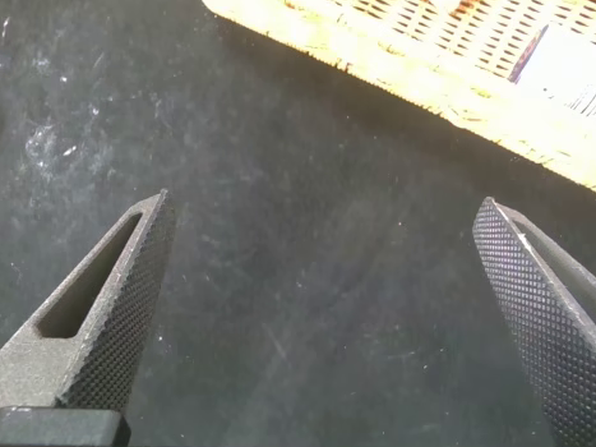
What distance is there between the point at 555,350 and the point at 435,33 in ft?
0.789

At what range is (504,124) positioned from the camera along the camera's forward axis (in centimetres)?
23.7

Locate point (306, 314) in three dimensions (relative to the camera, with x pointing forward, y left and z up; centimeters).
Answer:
(27.7, -0.6, -6.1)

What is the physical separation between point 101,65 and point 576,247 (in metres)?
0.356

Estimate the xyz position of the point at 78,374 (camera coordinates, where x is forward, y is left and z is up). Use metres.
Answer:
(0.071, 0.039, -0.027)

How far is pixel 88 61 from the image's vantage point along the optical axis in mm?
320

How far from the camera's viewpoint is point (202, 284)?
0.291m

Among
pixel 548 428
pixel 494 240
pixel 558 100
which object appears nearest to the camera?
pixel 494 240

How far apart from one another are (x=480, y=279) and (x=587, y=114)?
10.8cm

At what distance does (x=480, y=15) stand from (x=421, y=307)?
0.629 ft

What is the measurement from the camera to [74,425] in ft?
0.205

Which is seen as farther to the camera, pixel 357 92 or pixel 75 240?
pixel 75 240

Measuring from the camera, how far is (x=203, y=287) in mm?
290

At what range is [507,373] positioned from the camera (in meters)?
0.254

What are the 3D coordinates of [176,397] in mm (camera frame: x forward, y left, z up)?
(286, 85, -122)

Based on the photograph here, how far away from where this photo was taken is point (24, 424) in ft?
0.204

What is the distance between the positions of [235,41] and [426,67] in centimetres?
15.0

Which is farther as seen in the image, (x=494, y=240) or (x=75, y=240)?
(x=75, y=240)

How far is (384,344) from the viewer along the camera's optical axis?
0.877 feet

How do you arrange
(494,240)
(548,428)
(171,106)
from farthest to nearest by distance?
(171,106)
(548,428)
(494,240)

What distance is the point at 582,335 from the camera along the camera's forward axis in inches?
3.19

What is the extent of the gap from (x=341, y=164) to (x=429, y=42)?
3.82 inches

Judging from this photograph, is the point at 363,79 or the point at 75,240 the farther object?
the point at 75,240
